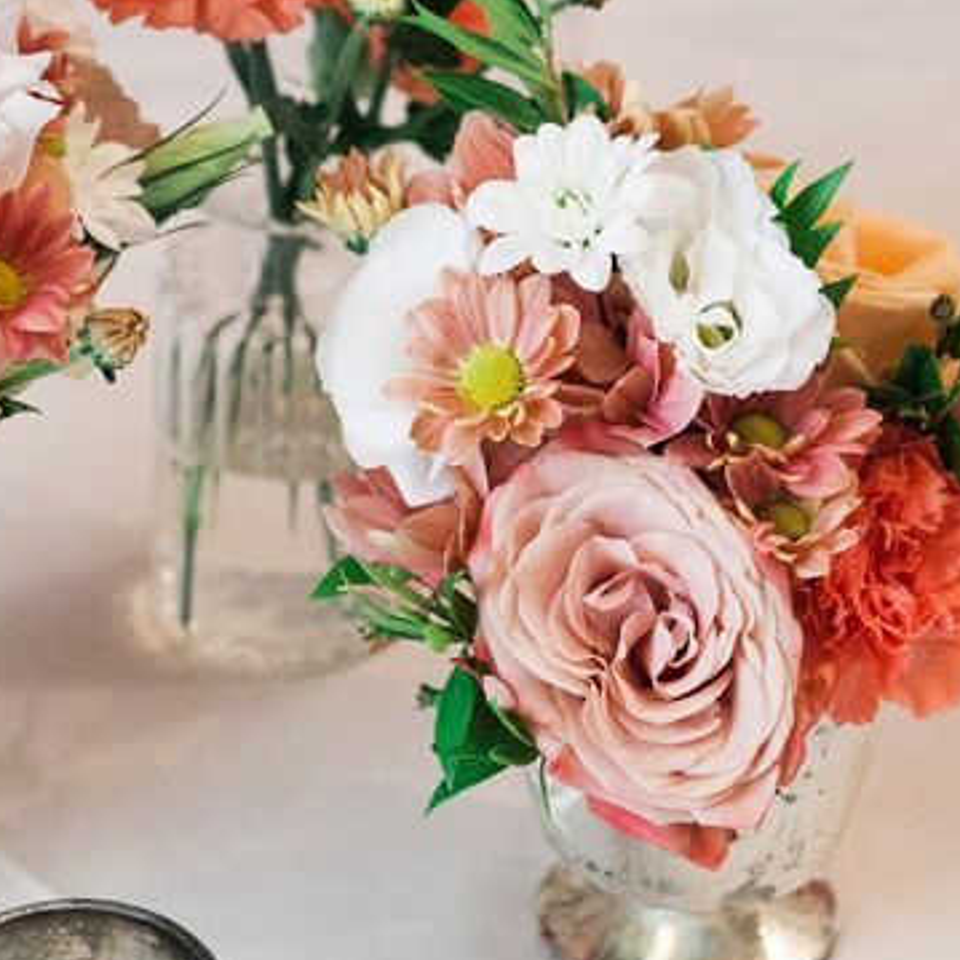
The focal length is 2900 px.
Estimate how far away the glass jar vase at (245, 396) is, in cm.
83.4
